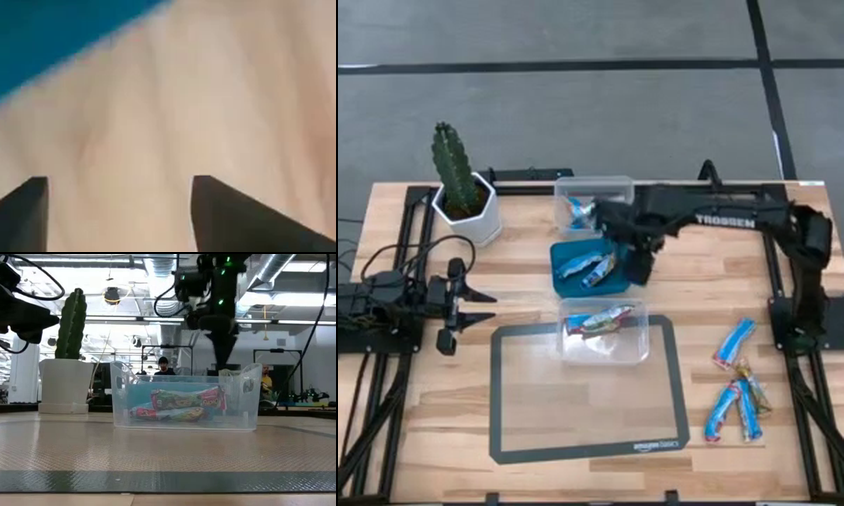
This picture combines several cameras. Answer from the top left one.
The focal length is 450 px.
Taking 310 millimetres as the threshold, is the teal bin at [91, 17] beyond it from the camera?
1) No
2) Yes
1)
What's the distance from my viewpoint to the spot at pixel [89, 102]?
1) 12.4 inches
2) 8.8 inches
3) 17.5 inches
2)
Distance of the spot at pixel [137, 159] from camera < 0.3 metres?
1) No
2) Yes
2)
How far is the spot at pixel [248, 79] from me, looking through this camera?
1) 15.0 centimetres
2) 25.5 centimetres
2)
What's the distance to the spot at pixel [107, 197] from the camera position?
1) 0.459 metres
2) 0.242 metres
2)
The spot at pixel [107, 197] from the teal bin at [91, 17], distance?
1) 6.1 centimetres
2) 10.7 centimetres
2)
